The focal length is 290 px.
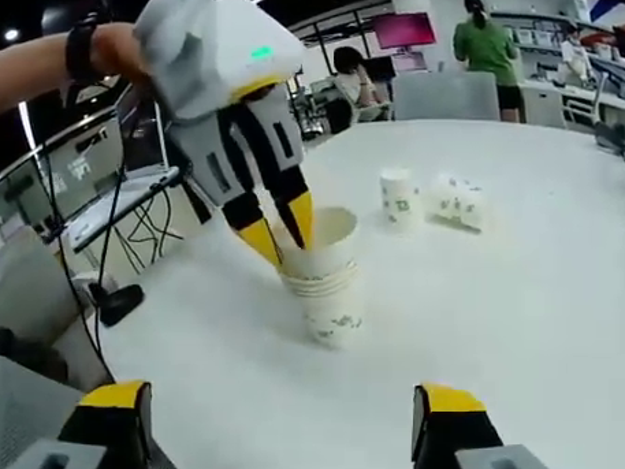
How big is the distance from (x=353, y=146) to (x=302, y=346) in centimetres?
72.9

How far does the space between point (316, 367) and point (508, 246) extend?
0.955ft

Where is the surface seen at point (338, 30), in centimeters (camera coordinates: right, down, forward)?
(59.2, -378.7, 434.5)

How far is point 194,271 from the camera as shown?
0.47 m

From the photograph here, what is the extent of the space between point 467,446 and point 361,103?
228.9 centimetres

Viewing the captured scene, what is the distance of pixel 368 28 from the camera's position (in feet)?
13.31

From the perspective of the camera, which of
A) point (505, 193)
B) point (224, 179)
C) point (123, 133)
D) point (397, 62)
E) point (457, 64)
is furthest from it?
point (457, 64)

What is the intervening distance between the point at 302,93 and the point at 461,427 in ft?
17.60

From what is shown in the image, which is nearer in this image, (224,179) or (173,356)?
(224,179)

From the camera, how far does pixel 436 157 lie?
2.095 feet

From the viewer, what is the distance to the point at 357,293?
0.24 m

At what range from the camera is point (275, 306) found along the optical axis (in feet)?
1.13

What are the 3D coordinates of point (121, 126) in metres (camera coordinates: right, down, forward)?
(-0.524, -0.314, 0.631)

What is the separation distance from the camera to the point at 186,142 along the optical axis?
15.9 centimetres

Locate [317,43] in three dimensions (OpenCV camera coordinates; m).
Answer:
(0.207, -3.684, 4.633)

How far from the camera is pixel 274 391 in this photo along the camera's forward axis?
0.786 ft

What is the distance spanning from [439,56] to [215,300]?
462.5cm

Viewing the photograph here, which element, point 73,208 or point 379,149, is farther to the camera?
point 73,208

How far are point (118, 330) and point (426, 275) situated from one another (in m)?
0.46

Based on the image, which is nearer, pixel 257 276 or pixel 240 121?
pixel 240 121

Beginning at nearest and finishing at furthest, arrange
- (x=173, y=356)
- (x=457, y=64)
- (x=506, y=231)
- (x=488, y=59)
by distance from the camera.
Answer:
(x=173, y=356)
(x=506, y=231)
(x=488, y=59)
(x=457, y=64)

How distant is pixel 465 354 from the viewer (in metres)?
0.22

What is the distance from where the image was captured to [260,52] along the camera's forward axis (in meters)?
0.11
